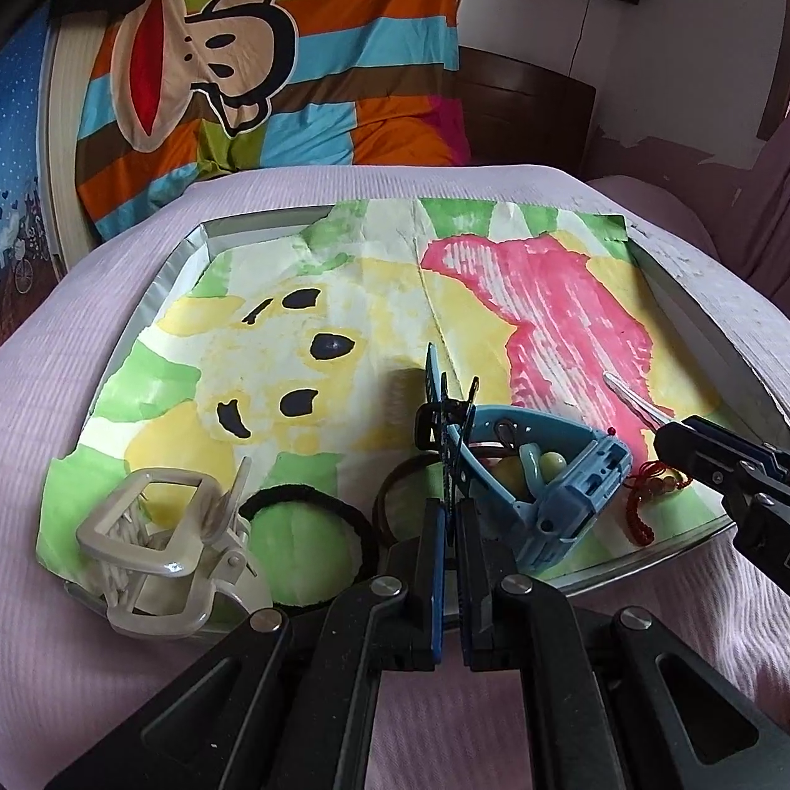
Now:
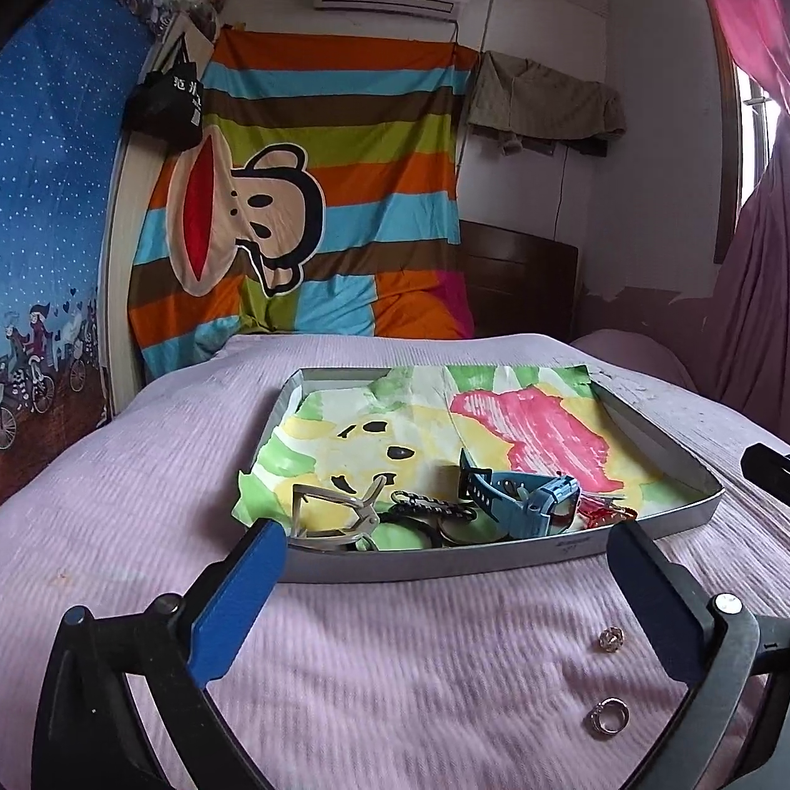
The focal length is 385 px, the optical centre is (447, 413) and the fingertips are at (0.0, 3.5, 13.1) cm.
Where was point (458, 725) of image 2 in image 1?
out of view
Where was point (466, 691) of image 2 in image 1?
out of view
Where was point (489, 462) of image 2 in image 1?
[475, 361]
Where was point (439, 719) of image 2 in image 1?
out of view
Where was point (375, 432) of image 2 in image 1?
[300, 309]
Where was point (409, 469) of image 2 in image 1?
[342, 379]
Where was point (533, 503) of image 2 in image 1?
[548, 517]
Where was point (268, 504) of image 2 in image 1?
[103, 492]
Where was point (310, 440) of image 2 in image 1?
[199, 335]
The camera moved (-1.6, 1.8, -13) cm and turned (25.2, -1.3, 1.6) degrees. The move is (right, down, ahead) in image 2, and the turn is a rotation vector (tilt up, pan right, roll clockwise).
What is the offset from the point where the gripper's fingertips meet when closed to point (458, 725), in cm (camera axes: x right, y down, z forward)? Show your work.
Match in image 1: out of view, so can't triangulate
Depth ≈ 13.7 cm
Right of the camera ≈ 0.5 cm
Down from the camera ≈ 14.7 cm
From the fingertips = (right, down, depth) - fingertips = (0.5, 14.7, 13.7) - (0.0, 3.5, 13.1) = (0.5, 11.2, 0.6) cm
Between the fingers? no
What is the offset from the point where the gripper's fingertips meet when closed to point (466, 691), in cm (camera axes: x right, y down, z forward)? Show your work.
Match in image 1: out of view, so can't triangulate
Depth ≈ 15.3 cm
Right of the camera ≈ 1.0 cm
Down from the camera ≈ 13.6 cm
From the fingertips = (right, down, depth) - fingertips = (1.0, 13.6, 15.3) - (0.0, 3.5, 13.1) = (1.0, 10.1, 2.2) cm
Between the fingers? no
